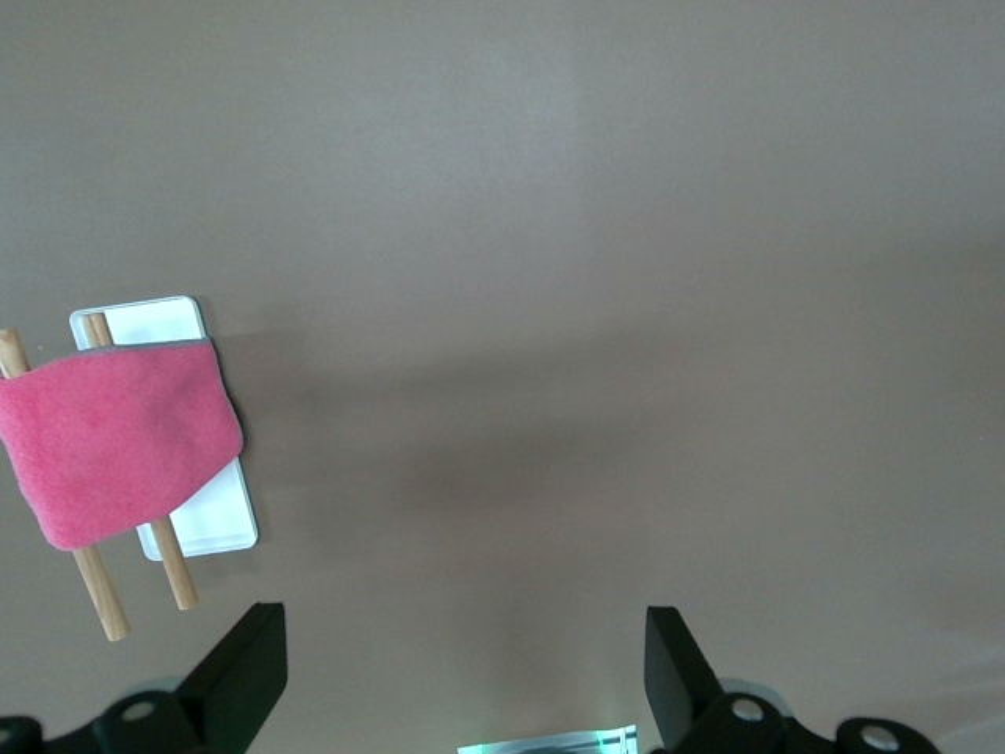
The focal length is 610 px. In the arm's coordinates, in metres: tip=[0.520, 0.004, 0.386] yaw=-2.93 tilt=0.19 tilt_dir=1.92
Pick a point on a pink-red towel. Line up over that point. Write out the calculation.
Pink-red towel: at (116, 432)
Going straight down, the gripper lands at: (482, 332)
Offset right in the image: about -0.267 m
Offset up in the image: about -0.043 m
Image right, in the arm's axes = (cos(yaw), sin(yaw)) = (cos(-2.93), sin(-2.93)) = (-0.978, -0.210)
Image up, in the arm's axes = (-sin(yaw), cos(yaw)) = (0.210, -0.978)
Move = offset right * image right + offset up * image up = -0.267 * (-0.978, -0.210) + (-0.043) * (0.210, -0.978) = (0.252, 0.098) m
Goal = tip + move = (0.520, 0.004) + (0.252, 0.098) = (0.772, 0.102) m
Distance to move = sqrt(0.252^2 + 0.098^2) = 0.270 m
Lined up to begin with (within 0.02 m)? 0.270 >= 0.02, so no
